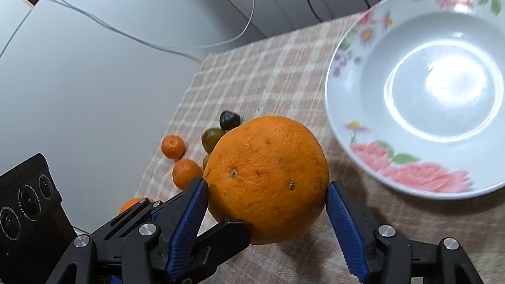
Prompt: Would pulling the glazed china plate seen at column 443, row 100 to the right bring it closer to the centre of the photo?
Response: no

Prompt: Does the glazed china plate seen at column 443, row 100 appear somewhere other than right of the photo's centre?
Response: no

